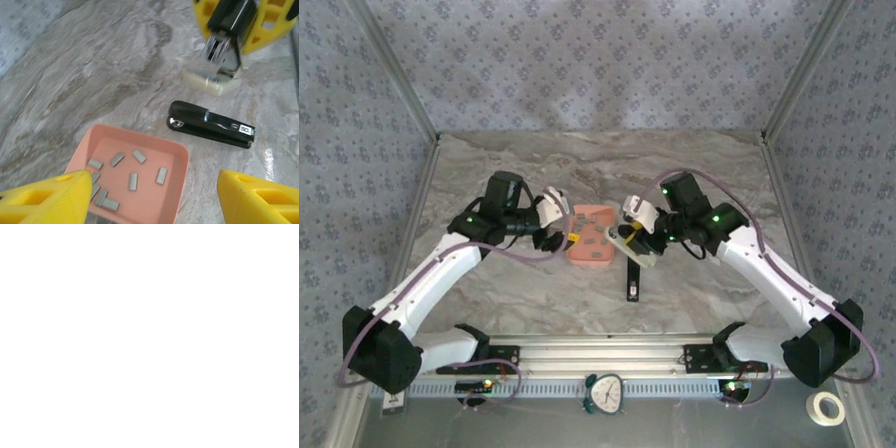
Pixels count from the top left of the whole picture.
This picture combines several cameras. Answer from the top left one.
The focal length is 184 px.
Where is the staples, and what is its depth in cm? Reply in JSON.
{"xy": [133, 179], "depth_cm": 30.4}
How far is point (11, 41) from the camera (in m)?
0.519
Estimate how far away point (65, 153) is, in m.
0.352
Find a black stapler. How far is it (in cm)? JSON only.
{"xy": [210, 125], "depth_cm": 29.8}
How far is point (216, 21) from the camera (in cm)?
12.5
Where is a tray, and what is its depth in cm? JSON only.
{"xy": [140, 137], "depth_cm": 31.4}
